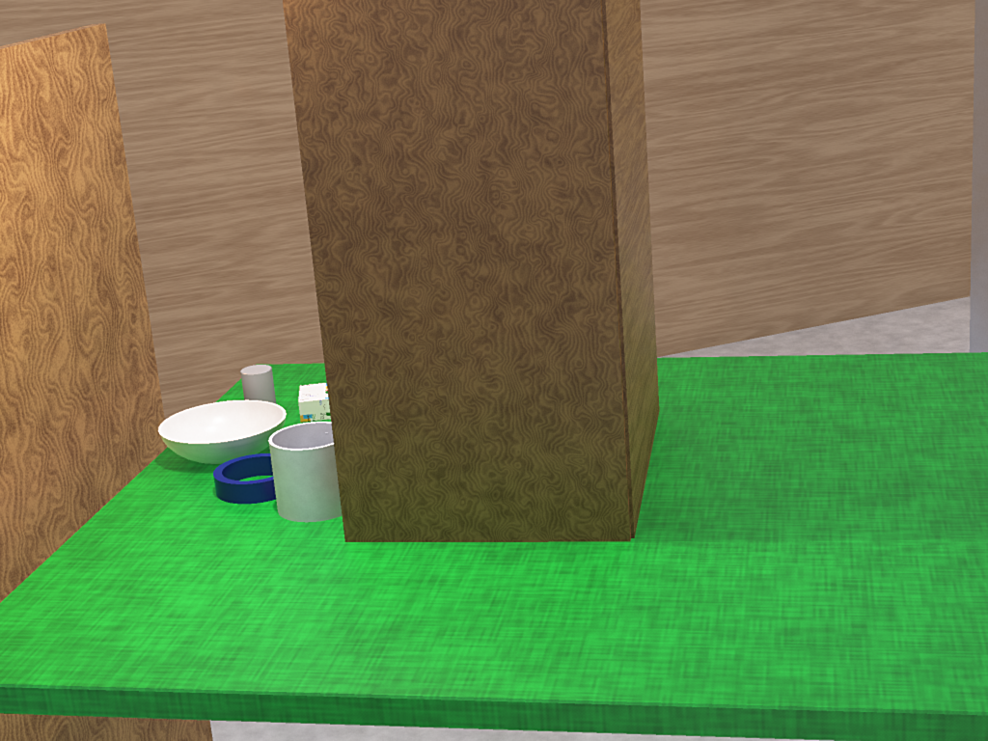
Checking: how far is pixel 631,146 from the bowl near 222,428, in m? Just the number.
0.66
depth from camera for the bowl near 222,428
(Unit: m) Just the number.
1.95
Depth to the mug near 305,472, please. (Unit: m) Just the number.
1.66
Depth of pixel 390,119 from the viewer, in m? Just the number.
1.47
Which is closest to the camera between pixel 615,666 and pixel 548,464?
pixel 615,666
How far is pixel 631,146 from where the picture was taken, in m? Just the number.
1.63
